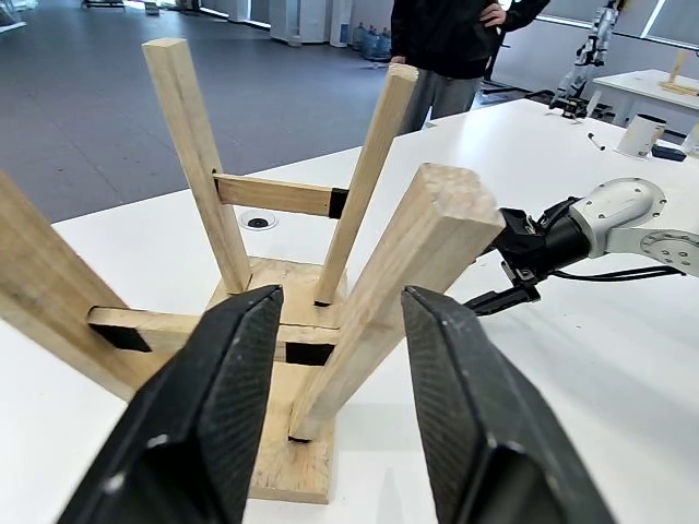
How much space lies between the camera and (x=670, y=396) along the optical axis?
1.104 ft

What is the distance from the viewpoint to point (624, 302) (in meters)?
0.43

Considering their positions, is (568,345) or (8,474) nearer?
(8,474)

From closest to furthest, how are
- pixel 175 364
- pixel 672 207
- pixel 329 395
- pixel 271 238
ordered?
pixel 175 364 → pixel 329 395 → pixel 672 207 → pixel 271 238

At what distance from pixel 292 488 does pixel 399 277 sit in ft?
0.61

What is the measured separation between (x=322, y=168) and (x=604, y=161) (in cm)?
72.5

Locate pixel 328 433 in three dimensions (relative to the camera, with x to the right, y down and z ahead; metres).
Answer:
(-0.016, 0.117, 0.249)

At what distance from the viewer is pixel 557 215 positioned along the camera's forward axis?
0.32 m

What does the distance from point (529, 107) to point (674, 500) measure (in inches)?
48.83

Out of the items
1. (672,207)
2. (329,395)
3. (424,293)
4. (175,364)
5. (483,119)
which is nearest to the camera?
(175,364)

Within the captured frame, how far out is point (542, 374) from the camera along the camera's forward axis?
1.113ft

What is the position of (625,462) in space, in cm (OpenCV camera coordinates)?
(24.0, 16.0, 28.6)

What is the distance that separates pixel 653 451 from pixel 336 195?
36.2 cm

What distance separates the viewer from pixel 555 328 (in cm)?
38.7

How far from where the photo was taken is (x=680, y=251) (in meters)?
0.28

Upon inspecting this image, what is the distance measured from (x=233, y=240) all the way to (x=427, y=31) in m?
1.22

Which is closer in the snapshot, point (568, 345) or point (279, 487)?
point (279, 487)

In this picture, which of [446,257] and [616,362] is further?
[616,362]

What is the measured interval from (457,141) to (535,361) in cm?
66.1

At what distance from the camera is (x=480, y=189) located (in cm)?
10.8

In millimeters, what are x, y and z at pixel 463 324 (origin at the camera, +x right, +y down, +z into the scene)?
(24, 10, 69)

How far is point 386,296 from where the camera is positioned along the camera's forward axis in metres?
0.12

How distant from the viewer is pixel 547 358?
35.4 cm
